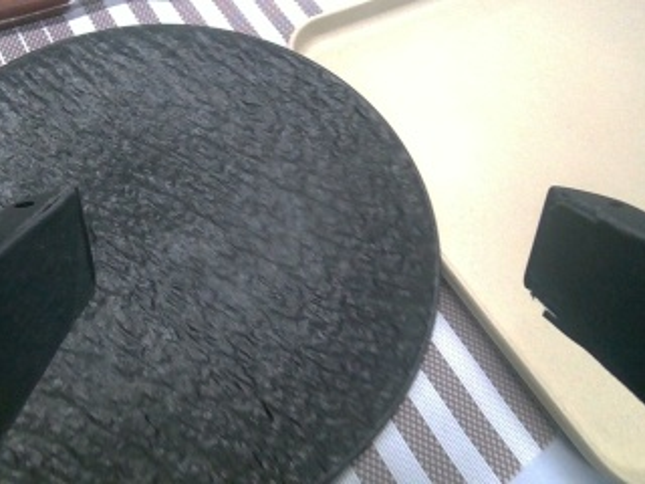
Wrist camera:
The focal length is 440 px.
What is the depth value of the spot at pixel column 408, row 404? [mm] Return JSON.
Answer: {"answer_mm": 174}
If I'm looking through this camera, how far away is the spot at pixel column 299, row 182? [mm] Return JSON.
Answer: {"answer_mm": 194}
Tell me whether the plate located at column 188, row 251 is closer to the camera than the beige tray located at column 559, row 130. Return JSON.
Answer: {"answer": true}
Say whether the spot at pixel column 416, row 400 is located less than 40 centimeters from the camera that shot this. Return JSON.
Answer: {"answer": true}
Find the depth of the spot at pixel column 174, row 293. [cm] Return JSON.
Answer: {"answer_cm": 16.4}
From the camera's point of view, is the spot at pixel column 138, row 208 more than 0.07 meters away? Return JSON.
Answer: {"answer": true}
